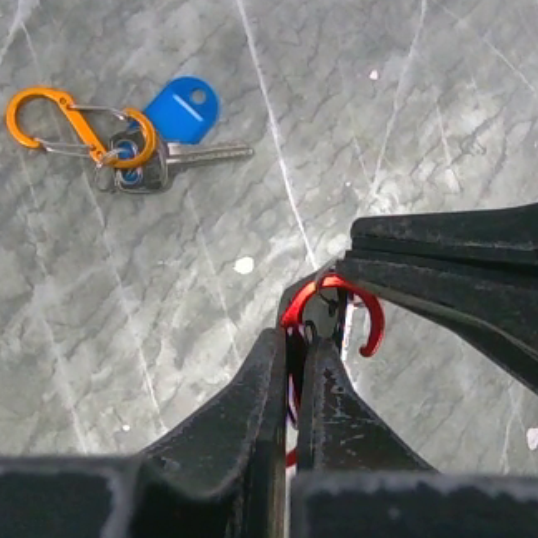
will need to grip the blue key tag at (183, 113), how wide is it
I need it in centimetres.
2.3 cm
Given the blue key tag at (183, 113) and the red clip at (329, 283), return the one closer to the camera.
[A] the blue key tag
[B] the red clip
[B] the red clip
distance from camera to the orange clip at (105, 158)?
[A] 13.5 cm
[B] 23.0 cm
[B] 23.0 cm
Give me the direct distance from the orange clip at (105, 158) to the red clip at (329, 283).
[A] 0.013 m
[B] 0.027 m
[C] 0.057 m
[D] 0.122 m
[D] 0.122 m
